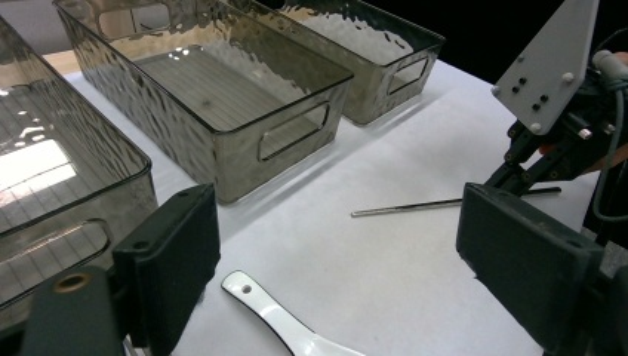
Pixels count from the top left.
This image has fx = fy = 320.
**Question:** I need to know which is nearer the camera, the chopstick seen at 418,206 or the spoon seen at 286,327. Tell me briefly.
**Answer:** Going with the spoon.

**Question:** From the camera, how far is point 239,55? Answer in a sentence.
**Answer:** It's roughly 0.394 m from the lens.

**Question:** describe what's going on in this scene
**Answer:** a few clear grey-tinted plastic bins with rippled sides sit on a white surface, with a white spoon in front of them. a thin rod lies near another robot gripper on the right. two dark gripper fingers poke in from the left and right edges.

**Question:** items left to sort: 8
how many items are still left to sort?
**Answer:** there are 8 items left to sort.

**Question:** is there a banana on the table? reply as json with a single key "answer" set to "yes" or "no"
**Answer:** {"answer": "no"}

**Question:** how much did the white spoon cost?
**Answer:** can't tell from the photo

